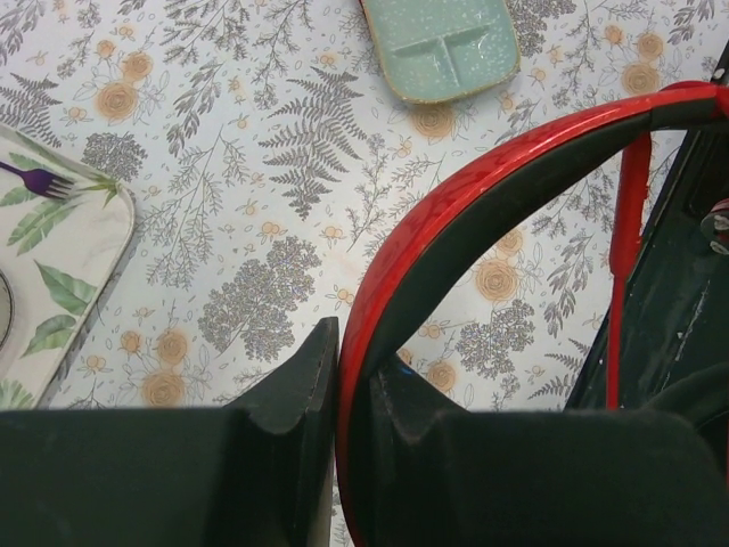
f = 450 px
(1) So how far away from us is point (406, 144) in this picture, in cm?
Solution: 44.1
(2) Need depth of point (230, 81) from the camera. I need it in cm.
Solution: 44.6
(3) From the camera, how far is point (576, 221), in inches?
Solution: 17.1
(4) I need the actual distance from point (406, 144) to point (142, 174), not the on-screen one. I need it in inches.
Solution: 10.2
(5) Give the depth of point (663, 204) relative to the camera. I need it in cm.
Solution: 43.6
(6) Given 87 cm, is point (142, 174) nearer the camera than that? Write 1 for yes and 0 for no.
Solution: 1
